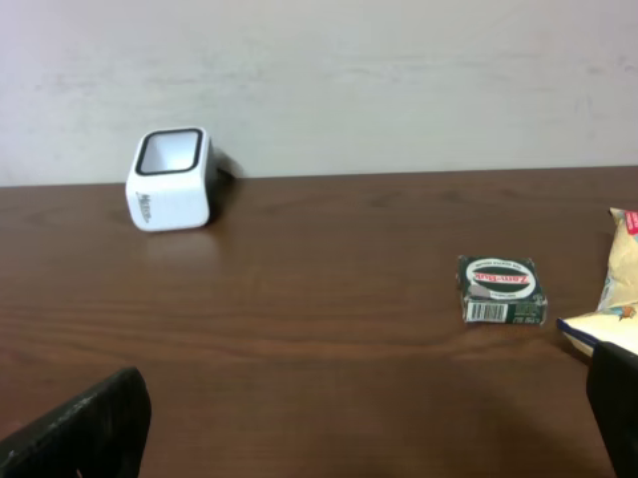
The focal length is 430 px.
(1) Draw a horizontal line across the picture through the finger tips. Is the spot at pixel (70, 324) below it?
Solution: No
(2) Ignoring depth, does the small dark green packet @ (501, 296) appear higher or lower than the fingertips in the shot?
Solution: Higher
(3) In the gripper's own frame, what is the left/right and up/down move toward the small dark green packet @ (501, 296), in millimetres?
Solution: Right 114 mm, down 112 mm
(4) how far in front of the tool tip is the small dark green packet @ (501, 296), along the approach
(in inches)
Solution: 8.6 in
